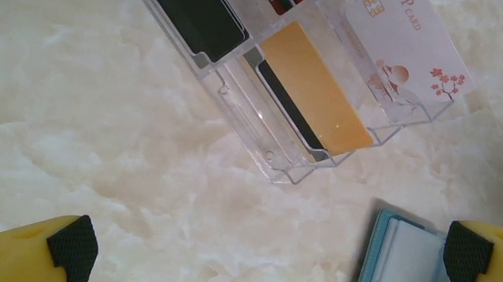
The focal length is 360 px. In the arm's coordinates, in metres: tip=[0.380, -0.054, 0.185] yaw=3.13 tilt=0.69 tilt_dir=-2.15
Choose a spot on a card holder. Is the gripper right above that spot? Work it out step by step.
Card holder: at (396, 276)
Spot straight below the gripper: (169, 180)
Offset right in the picture ≈ 0.185 m
Offset up in the picture ≈ -0.085 m
Picture right, in the arm's axes = (cos(yaw), sin(yaw)) = (cos(3.13), sin(3.13)) = (-1.000, 0.012)
Picture up, in the arm's axes = (-sin(yaw), cos(yaw)) = (-0.012, -1.000)
Move = offset right × picture right + offset up × picture up = 0.185 × (-1.000, 0.012) + (-0.085) × (-0.012, -1.000) = (-0.184, 0.087) m
Target = tip + move = (0.380, -0.054) + (-0.184, 0.087) = (0.196, 0.033) m
Distance to move = √((-0.184)² + 0.087²) = 0.204 m
Lined up (within 0.02 m)? 0.204 ≥ 0.02, so no
